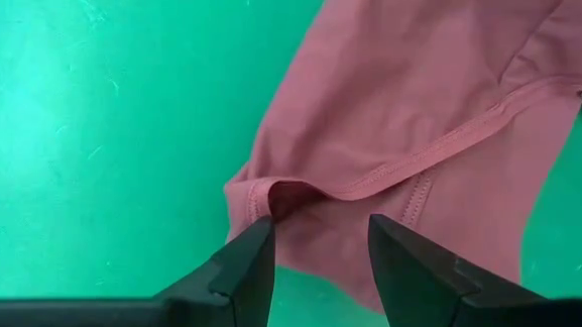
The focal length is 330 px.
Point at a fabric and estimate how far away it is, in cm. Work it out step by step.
Pixel: (414, 131)
Edges: (292, 63), (543, 178)
Size in the image = √((543 − 292)² + (178 − 63)²) = 276 px
Physical size ≈ 10.6 cm
Depth = focal length × physical size / size in the image = 330 × 10.6 / 276 = 12.7 cm
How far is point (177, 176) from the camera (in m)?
0.133
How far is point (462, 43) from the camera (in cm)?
12.1
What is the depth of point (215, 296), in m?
0.059
